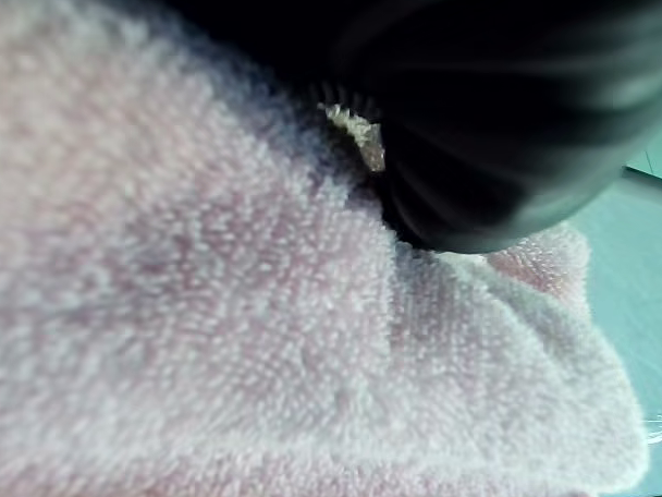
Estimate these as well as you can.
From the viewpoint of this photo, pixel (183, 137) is 7 centimeters away.
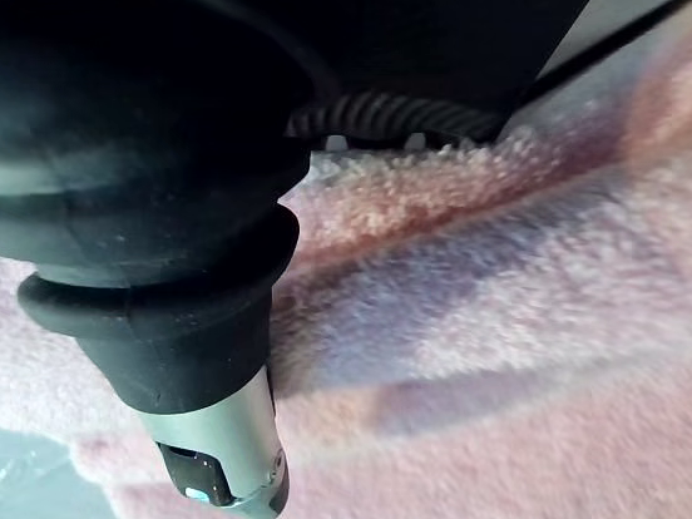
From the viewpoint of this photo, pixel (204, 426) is 7 centimeters away.
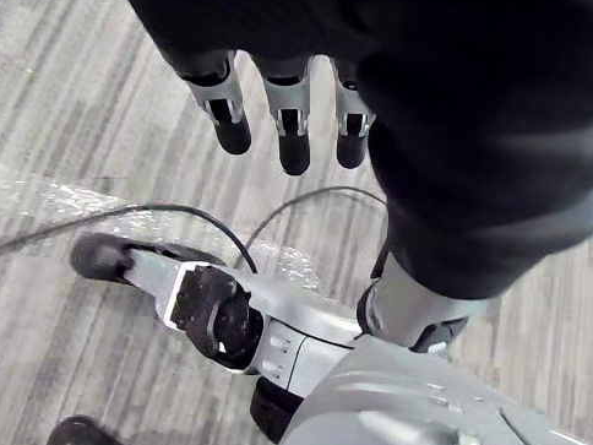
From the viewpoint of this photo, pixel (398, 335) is 21 centimeters away.
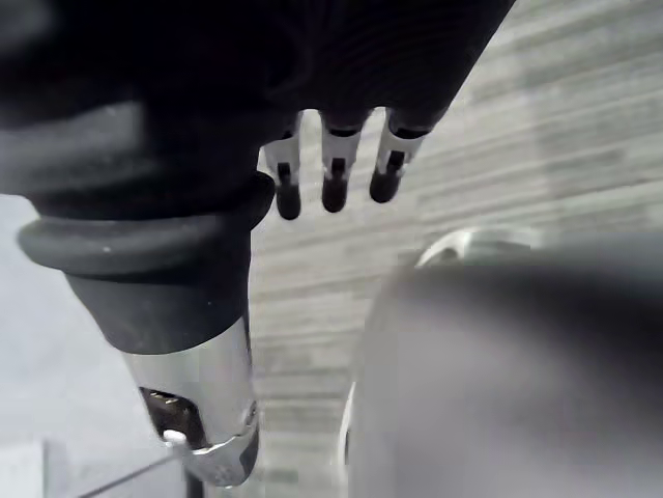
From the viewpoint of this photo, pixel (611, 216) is 48 centimeters away.
